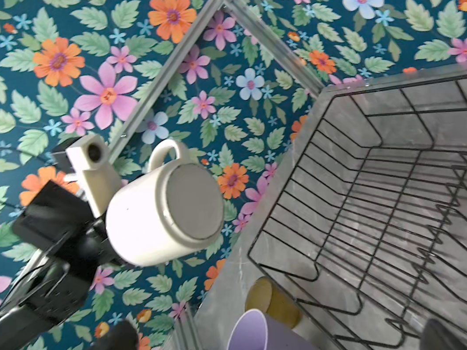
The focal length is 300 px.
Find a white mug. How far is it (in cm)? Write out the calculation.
Pixel: (166, 211)
Edges: (131, 182), (206, 247)
Span in pixels = √((206 - 131)² + (247 - 182)²) = 99 px
True span ≈ 8.9 cm
Distance = focal length × true span / span in pixels = 300 × 8.9 / 99 = 27.0 cm
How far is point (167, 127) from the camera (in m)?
0.800
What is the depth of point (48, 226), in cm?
35.6
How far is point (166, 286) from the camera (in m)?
0.841
